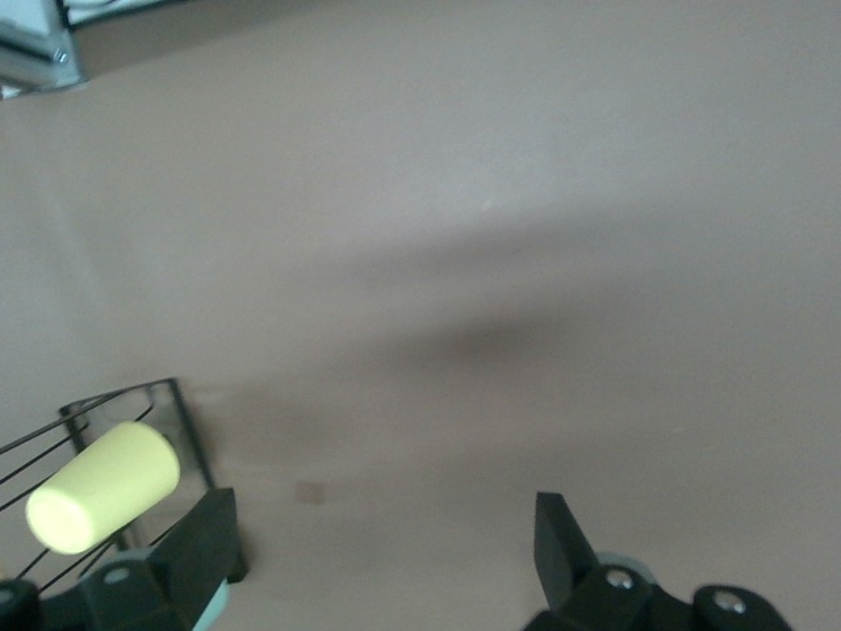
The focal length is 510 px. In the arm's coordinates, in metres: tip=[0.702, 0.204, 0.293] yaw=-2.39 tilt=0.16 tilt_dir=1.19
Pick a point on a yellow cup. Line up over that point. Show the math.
Yellow cup: pixel (126, 472)
Going straight down, the gripper lands at: (456, 323)
Gap right in the image ≈ -0.260 m
Gap up in the image ≈ -0.106 m
Image right, in the arm's axes = (cos(yaw), sin(yaw)) = (cos(-2.39), sin(-2.39)) = (-0.731, -0.683)
Image up, in the arm's axes = (-sin(yaw), cos(yaw)) = (0.683, -0.731)
Move = gap right · image right + gap up · image up = -0.260 · (-0.731, -0.683) + (-0.106) · (0.683, -0.731) = (0.118, 0.255) m
Target = tip + move = (0.702, 0.204) + (0.118, 0.255) = (0.820, 0.459) m
Length of the move = √(0.118² + 0.255²) = 0.281 m
Lined up before moving (within 0.02 m)? 0.281 ≥ 0.02, so no
